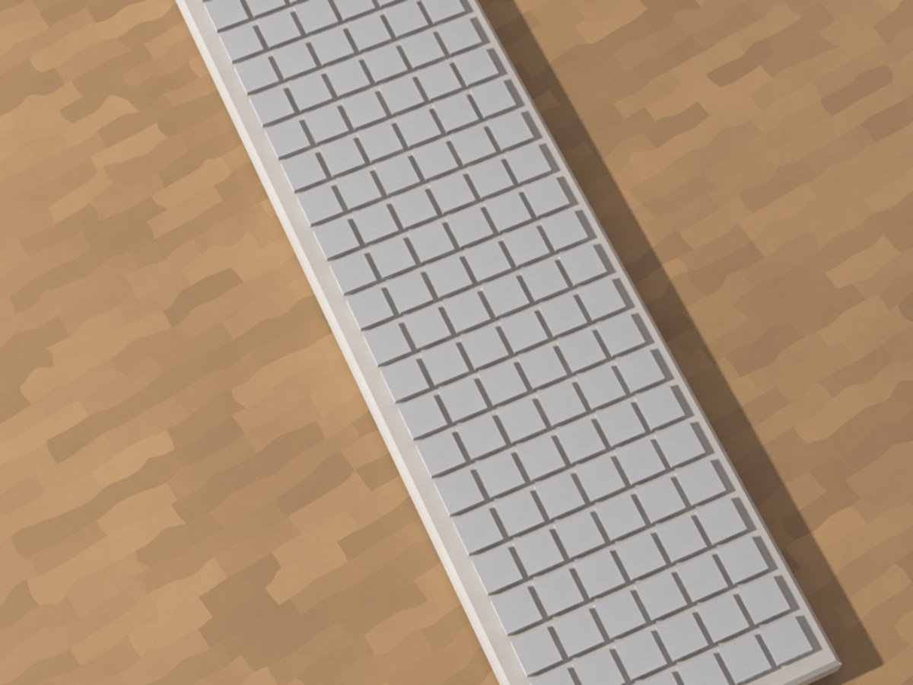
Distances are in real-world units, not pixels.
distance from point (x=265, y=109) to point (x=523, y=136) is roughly 12.0 cm
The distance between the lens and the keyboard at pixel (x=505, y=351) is 88.7 cm.
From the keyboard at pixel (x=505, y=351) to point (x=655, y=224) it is 10.2 cm.
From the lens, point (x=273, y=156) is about 93.1 cm away.
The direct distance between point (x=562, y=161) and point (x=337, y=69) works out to 11.4 cm.
